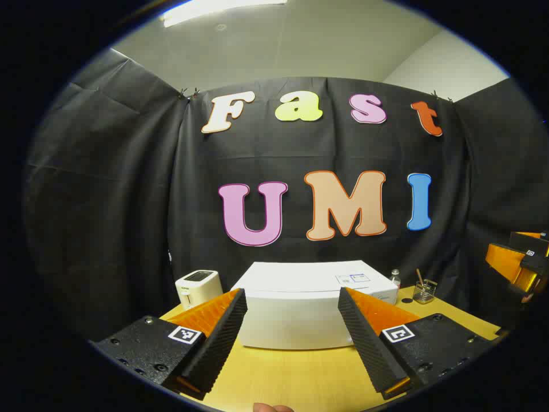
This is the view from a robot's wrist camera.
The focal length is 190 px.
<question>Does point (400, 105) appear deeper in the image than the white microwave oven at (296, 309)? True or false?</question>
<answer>True</answer>
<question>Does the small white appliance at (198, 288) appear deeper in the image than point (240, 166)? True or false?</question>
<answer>False</answer>
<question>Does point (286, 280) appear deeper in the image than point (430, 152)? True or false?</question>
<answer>False</answer>
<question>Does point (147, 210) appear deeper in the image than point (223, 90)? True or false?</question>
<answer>False</answer>
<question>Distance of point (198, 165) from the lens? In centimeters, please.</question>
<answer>81.1 centimeters</answer>
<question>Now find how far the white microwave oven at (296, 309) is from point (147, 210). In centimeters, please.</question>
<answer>77.9 centimeters</answer>
